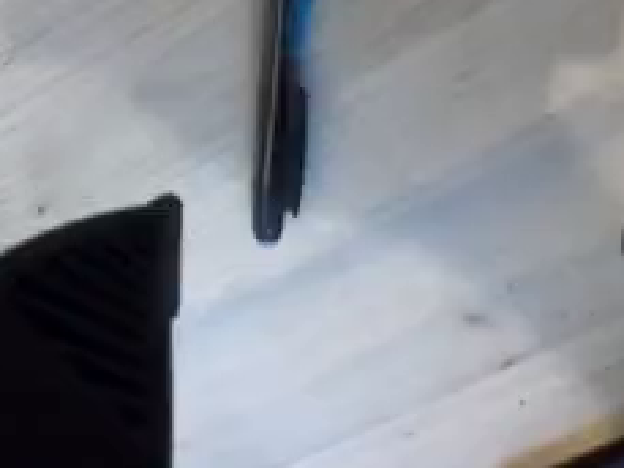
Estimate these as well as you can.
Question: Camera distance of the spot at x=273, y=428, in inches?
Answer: The depth of the spot at x=273, y=428 is 15.2in.

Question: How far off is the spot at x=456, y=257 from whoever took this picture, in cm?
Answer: Looking through the camera, the spot at x=456, y=257 is about 35.2cm away.

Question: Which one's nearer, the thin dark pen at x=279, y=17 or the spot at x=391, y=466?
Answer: Of the two, the thin dark pen at x=279, y=17 and the spot at x=391, y=466, the one nearest the camera is the thin dark pen at x=279, y=17.

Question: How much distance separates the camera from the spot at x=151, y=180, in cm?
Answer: The spot at x=151, y=180 is at a depth of 32.1cm.

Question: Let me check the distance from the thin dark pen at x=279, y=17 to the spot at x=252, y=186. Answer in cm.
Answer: The actual distance between the thin dark pen at x=279, y=17 and the spot at x=252, y=186 is close to 6.1cm.

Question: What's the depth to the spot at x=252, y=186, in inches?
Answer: Measured from the camera, the spot at x=252, y=186 is 12.8in away.

